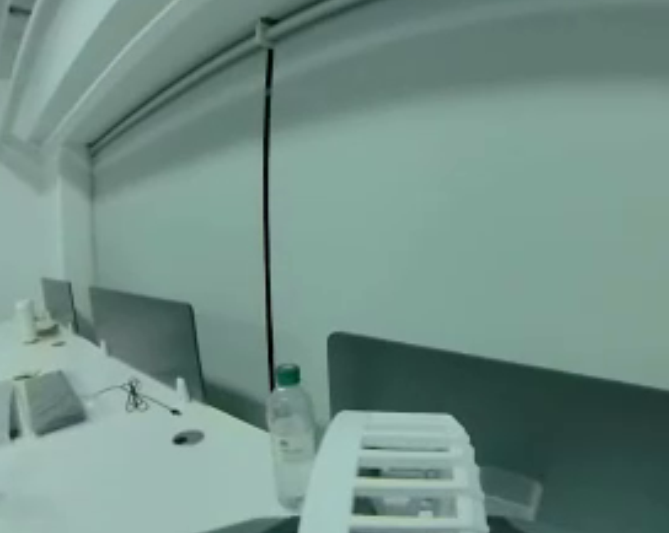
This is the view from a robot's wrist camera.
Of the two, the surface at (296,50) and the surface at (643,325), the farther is the surface at (296,50).
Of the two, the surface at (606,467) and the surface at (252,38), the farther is the surface at (252,38).
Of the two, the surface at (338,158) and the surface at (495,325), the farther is the surface at (338,158).
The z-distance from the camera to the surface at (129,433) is 29 inches.
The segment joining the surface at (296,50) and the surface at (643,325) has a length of 42 inches.
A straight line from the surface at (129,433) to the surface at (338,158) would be 31 inches long.
